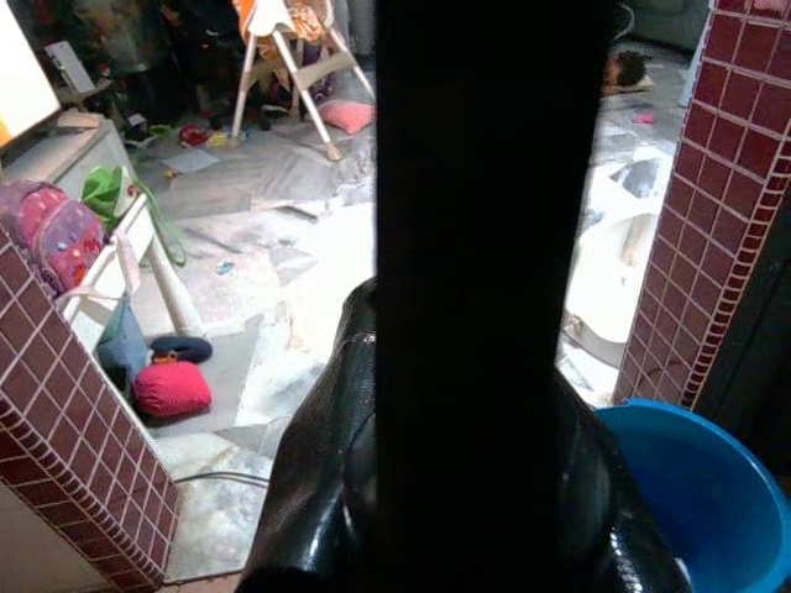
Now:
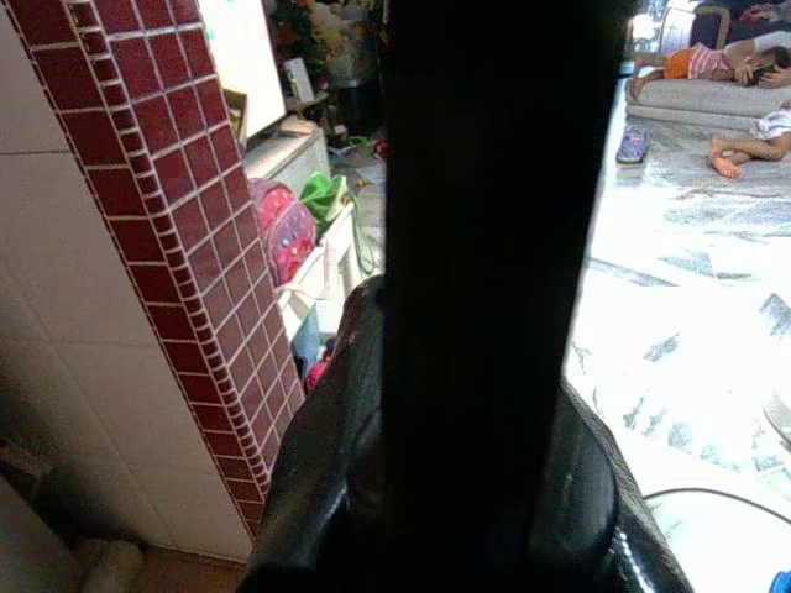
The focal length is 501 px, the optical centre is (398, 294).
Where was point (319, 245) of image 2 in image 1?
[109, 243]
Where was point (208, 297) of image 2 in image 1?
out of view
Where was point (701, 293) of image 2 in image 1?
hidden
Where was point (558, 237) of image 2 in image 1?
on the gripper
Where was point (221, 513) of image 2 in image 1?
[45, 545]
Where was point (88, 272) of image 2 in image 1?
out of view
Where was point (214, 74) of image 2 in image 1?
out of view
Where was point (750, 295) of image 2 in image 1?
hidden
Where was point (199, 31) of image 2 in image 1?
out of view
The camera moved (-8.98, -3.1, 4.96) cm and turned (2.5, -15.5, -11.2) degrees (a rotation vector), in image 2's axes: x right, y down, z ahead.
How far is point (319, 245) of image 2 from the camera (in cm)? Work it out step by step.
Match in image 1: (109, 243)
Lens distortion: small
Corrected for the turn = (109, 243) rotated by (-2.5, 15.5, 11.2) degrees = (280, 232)
Parallax in x = 280 - 319 = -39 px
Pixels from centre = 280 - 398 = -118 px
Depth = (focal length * move right - pixels from centre * move ahead) / parallax = (501 * (-8.98) - (-118) * 4.96) / (-39) = (-4498.98 - (-585.28)) / (-39) = -3913.7 / (-39) = 100.4 cm
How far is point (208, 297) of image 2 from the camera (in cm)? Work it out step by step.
Match in image 1: out of view, so can't triangulate
Depth by eye ≈ 56.4 cm
